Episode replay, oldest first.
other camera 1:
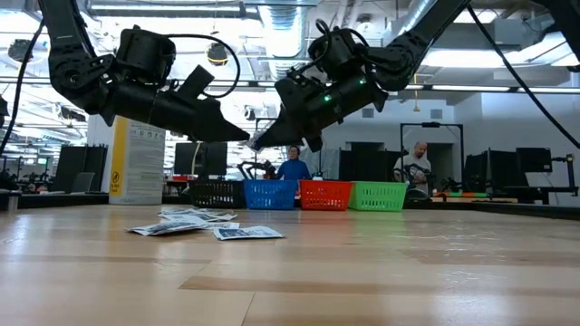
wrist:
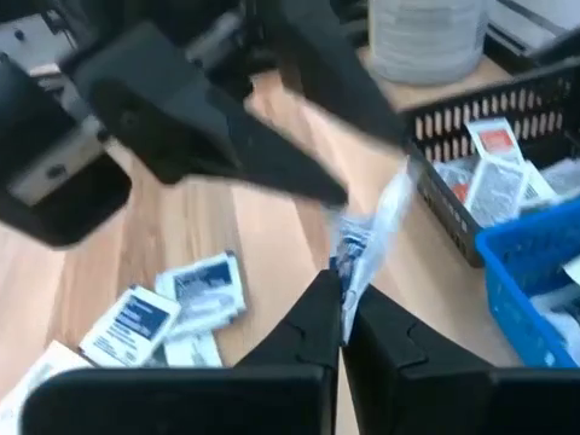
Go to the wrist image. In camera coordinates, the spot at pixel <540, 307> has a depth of 0.195 m.
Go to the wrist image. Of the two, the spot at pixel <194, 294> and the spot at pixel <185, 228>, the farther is the spot at pixel <185, 228>.
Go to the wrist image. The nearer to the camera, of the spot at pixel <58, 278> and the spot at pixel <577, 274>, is the spot at pixel <577, 274>.
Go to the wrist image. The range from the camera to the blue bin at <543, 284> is 0.207 m.
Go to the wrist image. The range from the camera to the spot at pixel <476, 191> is 0.240 m.
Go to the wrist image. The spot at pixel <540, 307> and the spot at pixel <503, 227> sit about 0.054 m from each other.
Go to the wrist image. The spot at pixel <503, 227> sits 0.176 m from the camera.
